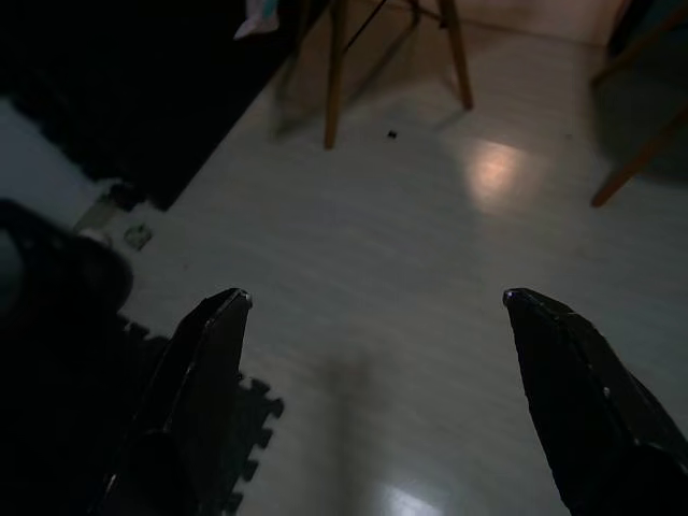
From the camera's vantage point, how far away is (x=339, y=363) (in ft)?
2.656

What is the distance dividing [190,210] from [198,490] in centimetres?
94.4

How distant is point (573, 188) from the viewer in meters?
0.904

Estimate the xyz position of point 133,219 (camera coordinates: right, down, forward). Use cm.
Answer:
(-46.4, -7.9, 94.0)

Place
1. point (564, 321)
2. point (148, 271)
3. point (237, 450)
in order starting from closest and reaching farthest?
point (564, 321), point (237, 450), point (148, 271)

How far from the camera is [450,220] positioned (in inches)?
35.26

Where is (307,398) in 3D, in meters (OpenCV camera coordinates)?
(-0.072, 0.256, 0.787)

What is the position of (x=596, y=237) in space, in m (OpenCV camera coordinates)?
(0.492, -0.038, 0.860)

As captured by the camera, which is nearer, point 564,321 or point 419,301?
point 564,321

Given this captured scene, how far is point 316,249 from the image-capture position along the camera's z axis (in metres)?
0.892

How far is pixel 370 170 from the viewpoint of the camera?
0.961m

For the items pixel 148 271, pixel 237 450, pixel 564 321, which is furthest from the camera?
pixel 148 271

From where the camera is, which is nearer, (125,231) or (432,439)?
(432,439)

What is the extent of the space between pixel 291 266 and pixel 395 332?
9.62 inches

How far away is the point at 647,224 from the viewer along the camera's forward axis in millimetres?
864

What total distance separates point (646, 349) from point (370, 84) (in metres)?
0.824

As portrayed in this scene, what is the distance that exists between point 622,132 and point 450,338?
0.609 m

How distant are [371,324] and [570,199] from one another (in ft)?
1.595

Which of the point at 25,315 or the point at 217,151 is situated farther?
the point at 217,151

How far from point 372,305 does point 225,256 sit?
1.050 feet

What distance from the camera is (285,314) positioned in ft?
2.777

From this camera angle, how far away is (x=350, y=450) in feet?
2.455

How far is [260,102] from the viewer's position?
1076 mm
